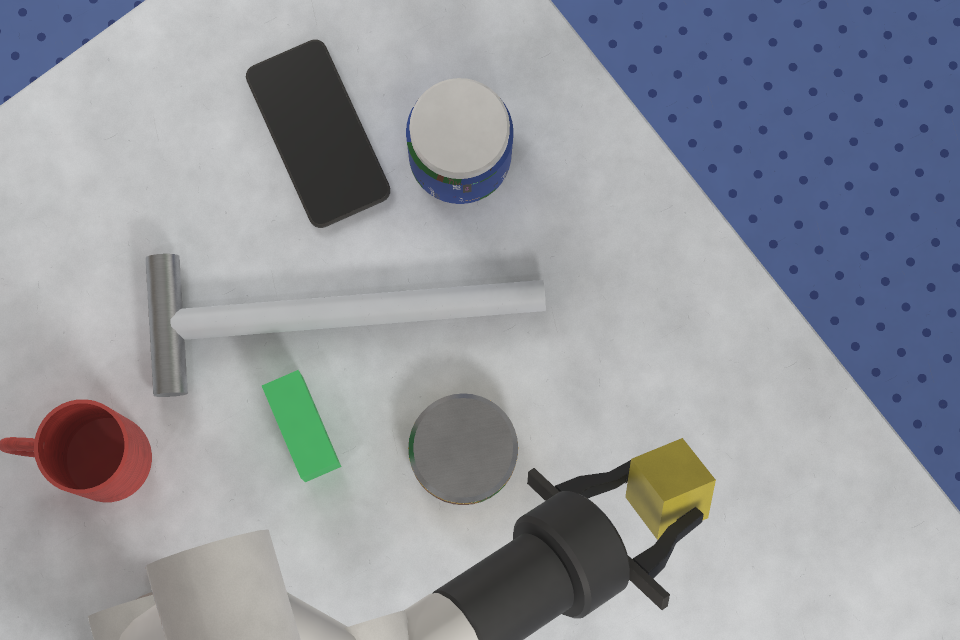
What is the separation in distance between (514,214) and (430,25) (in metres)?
0.171

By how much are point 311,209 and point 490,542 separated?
0.300m

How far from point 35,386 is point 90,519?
0.376ft

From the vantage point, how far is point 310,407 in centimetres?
155.1

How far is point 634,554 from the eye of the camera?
158.3 cm

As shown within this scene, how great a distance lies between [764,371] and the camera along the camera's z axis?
1.605 metres

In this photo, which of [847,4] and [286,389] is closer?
[286,389]

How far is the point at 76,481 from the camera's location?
1585mm

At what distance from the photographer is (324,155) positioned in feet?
5.315

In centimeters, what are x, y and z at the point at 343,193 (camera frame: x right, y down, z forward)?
(-10.9, -10.1, 161.5)

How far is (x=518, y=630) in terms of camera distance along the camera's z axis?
125.6 centimetres

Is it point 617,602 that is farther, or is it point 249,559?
point 617,602

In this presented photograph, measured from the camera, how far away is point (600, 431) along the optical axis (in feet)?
5.240

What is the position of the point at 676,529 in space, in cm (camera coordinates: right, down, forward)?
(12.8, 13.7, 131.9)

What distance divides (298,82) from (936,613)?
2.155 feet

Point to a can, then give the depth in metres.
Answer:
(463, 449), 1.559 metres

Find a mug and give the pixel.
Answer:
[88, 451]

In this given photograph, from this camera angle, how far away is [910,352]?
2429mm
